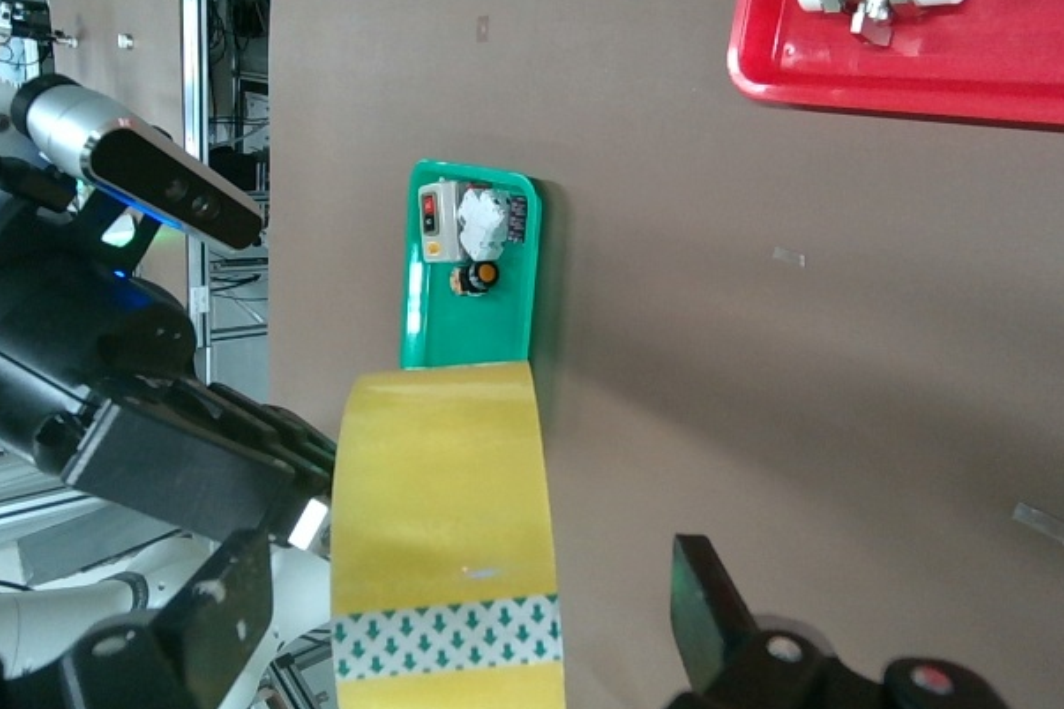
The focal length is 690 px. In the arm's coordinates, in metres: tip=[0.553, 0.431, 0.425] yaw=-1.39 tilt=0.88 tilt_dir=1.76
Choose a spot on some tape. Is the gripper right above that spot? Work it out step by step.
Tape: pixel (447, 628)
Going straight down, the gripper lands at: (480, 549)
Error right in the image: about 0.007 m, ignoring height (the point only appears left of the landing spot because of the viewpoint)
Error up in the image: about -0.012 m
Image right, in the arm's axes = (cos(yaw), sin(yaw)) = (cos(-1.39), sin(-1.39)) = (0.180, -0.984)
Image up, in the arm's axes = (-sin(yaw), cos(yaw)) = (0.984, 0.180)
Move = error right * image right + error up * image up = 0.007 * (0.180, -0.984) + (-0.012) * (0.984, 0.180) = (-0.011, -0.009) m
New position = tip + move = (0.553, 0.431) + (-0.011, -0.009) = (0.542, 0.422) m
Distance to move = sqrt((-0.011)^2 + (-0.009)^2) = 0.014 m
Lined up (within 0.02 m)? 0.014 < 0.02, so yes
